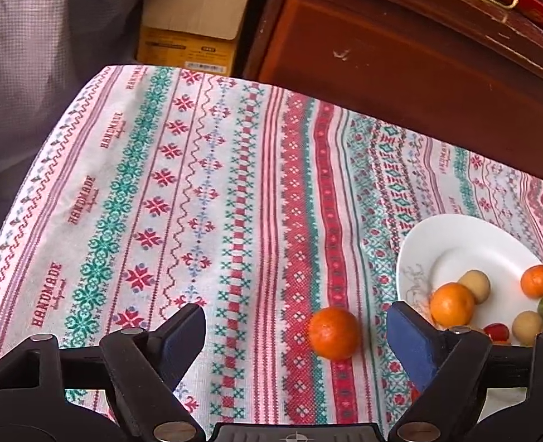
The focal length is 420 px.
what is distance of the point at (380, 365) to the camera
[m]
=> 0.244 metres
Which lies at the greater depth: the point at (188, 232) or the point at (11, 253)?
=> the point at (188, 232)
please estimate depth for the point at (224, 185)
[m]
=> 0.303 metres
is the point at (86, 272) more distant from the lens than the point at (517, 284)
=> nope
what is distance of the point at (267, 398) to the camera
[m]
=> 0.210 metres
